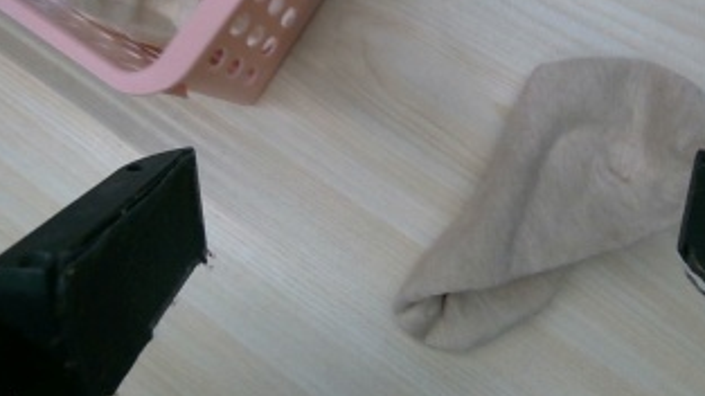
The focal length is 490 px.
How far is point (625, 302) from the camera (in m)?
0.199
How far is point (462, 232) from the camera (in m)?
0.210
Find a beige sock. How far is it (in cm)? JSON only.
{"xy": [609, 124], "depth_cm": 20.7}
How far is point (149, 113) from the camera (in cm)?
23.6
